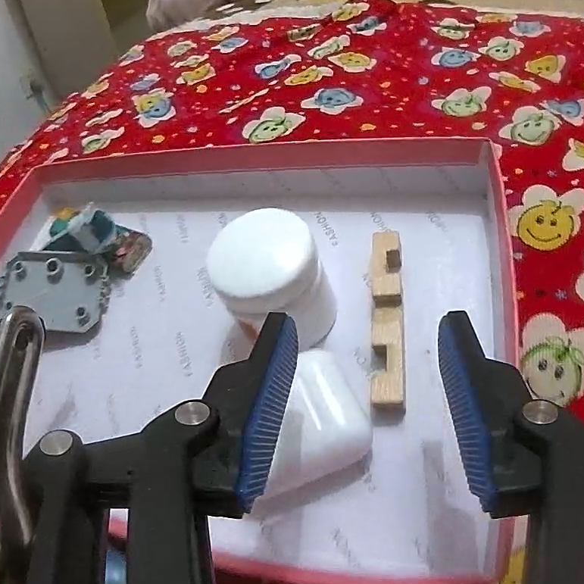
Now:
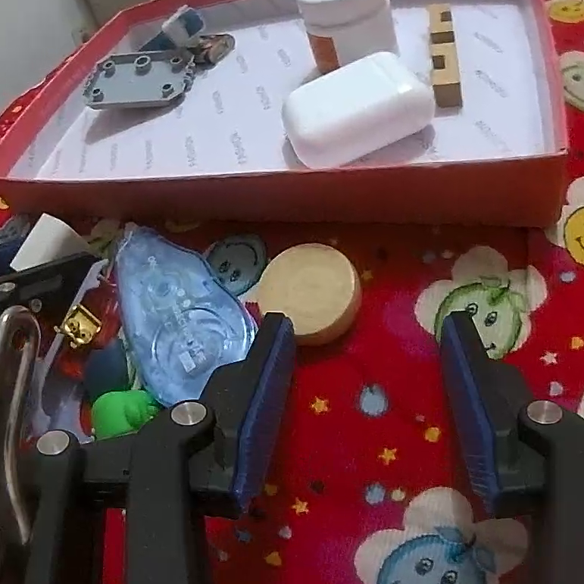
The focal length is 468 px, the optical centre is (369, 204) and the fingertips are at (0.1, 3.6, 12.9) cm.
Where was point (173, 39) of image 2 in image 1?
[83, 245]
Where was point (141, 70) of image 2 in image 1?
[53, 277]
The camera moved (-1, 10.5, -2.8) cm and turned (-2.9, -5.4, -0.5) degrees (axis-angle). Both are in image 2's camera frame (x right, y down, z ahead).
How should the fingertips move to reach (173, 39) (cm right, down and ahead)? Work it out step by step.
Same point in image 1: (83, 245)
Lens distortion: too large to triangulate
Depth ≈ 24.8 cm
Right of the camera ≈ -11.6 cm
Down from the camera ≈ -9.8 cm
Offset = (right, down, depth) - fingertips = (-11.6, -9.8, 24.8) - (0.1, 3.6, 12.9) = (-11.7, -13.4, 11.9) cm
Would closing now pinch that exact spot? no
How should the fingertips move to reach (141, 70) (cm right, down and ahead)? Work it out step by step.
Same point in image 1: (53, 277)
Lens distortion: too large to triangulate
Depth ≈ 24.6 cm
Right of the camera ≈ -13.6 cm
Down from the camera ≈ -7.9 cm
Offset = (right, down, depth) - fingertips = (-13.6, -7.9, 24.6) - (0.1, 3.6, 12.9) = (-13.7, -11.5, 11.7) cm
Would closing now pinch that exact spot? no
